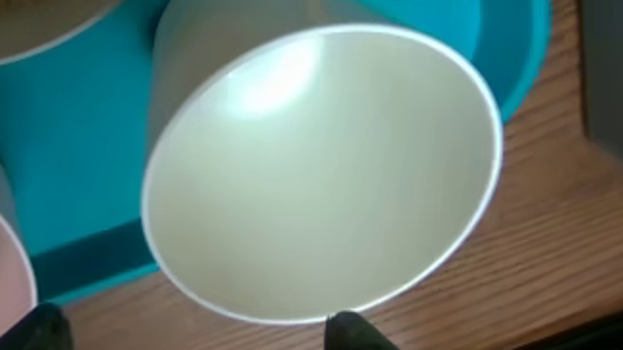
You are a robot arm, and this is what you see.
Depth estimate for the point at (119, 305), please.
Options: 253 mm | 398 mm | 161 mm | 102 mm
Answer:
253 mm
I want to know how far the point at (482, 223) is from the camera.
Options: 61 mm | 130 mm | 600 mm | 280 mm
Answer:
280 mm
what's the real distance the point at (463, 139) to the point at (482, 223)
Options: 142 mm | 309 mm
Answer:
142 mm
